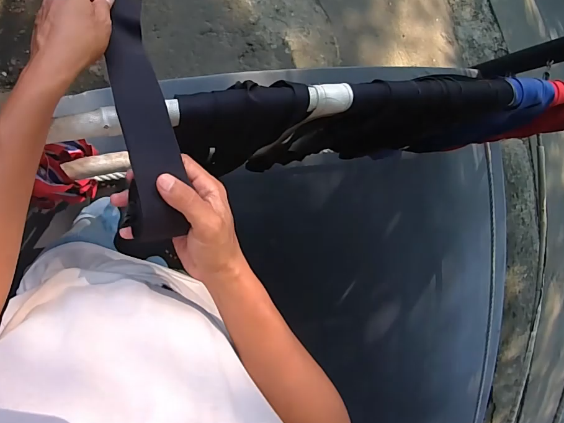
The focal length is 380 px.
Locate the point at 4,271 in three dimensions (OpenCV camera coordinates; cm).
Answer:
(-23.3, 5.6, 26.0)

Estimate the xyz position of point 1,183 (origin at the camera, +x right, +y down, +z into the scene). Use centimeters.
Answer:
(-21.5, -2.1, 23.7)

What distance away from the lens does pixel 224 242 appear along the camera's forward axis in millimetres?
340

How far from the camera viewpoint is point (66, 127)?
314mm

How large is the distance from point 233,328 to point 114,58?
0.987 ft

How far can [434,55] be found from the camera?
3.207 m

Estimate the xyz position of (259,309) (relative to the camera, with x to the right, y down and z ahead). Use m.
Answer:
(-0.019, 0.096, 0.369)

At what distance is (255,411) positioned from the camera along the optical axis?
0.283 m

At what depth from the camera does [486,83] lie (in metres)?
0.515

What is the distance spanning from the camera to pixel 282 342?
1.230ft

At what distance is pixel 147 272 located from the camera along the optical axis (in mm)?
475

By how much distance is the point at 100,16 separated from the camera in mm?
298

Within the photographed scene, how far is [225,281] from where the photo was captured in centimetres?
36.6

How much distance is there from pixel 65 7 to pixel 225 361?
360 mm
